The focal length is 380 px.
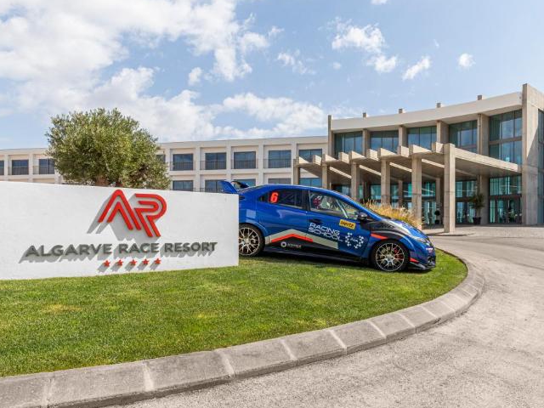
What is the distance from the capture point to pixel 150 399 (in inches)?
114

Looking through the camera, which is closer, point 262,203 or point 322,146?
point 262,203

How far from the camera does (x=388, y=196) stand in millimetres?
26077

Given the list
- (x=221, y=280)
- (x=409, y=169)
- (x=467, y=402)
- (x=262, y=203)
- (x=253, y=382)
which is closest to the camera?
(x=467, y=402)

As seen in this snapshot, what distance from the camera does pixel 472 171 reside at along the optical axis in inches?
1198

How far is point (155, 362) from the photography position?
3178mm

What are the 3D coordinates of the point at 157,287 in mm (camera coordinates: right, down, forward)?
(-1617, 1231, 5799)

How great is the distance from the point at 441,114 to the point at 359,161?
1368 centimetres

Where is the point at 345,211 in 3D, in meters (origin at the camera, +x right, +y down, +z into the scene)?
(1.66, 0.17, 8.34)

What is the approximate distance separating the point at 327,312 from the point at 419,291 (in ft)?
6.87

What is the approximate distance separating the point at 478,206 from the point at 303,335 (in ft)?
113

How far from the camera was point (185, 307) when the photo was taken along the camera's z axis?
15.6 feet

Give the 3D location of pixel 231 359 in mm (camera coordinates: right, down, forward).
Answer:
(-334, 1351, 3333)

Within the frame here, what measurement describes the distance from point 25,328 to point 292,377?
2.62 meters

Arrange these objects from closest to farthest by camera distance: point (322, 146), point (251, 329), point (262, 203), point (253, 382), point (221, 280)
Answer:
point (253, 382), point (251, 329), point (221, 280), point (262, 203), point (322, 146)

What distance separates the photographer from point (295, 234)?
8.47 metres

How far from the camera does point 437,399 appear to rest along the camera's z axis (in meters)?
2.67

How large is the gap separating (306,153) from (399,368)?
150ft

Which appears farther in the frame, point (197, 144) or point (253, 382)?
point (197, 144)

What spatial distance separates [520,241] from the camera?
1640 centimetres

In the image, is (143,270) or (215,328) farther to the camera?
(143,270)

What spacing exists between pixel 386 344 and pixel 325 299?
1.37 m

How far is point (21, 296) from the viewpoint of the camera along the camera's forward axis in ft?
16.9
